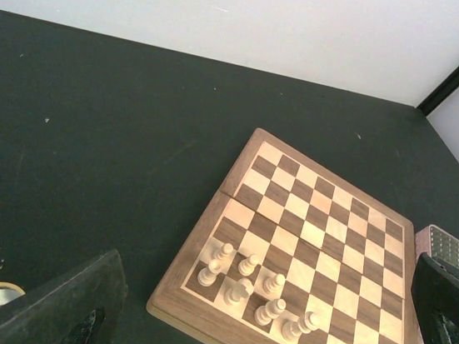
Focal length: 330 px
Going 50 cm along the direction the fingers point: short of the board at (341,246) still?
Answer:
no
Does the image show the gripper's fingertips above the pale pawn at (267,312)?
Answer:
yes
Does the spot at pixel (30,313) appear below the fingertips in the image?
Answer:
yes
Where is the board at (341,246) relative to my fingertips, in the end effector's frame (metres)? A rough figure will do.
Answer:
right: 0.09 m, down: 0.20 m, forward: 0.25 m
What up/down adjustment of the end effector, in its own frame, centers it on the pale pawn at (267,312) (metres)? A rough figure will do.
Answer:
down: 0.18 m
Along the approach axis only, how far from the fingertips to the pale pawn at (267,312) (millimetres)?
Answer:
roughly 133 mm
